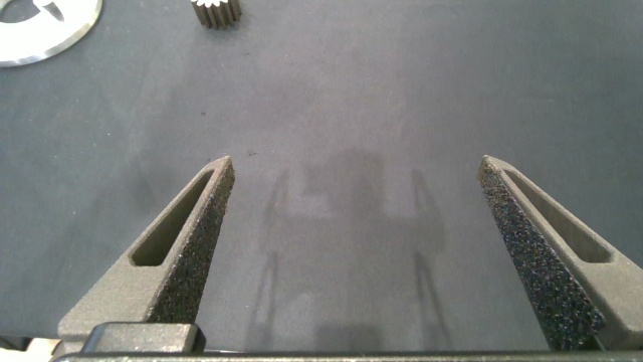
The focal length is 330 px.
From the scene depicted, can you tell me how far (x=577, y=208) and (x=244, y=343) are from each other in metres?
0.248

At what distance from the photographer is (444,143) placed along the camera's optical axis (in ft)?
0.839

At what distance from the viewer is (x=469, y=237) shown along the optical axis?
0.227 meters

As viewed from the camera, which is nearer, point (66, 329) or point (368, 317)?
point (66, 329)

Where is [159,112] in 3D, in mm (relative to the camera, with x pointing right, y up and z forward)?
(-138, 57, 269)

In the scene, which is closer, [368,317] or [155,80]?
[368,317]

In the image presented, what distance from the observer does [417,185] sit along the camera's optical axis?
242mm

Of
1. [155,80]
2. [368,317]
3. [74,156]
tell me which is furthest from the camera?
[155,80]

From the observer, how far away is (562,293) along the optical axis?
79 mm

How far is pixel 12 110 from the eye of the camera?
0.271m

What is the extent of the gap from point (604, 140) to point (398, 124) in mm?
162

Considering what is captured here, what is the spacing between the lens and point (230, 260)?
22.2cm

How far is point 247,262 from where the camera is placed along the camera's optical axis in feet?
0.727

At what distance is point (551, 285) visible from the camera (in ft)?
0.270

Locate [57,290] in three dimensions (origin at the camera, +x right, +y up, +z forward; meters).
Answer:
(-0.179, -0.072, 0.216)

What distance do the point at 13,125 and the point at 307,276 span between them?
271 millimetres

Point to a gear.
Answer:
(217, 12)

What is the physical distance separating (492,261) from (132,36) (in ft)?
1.177
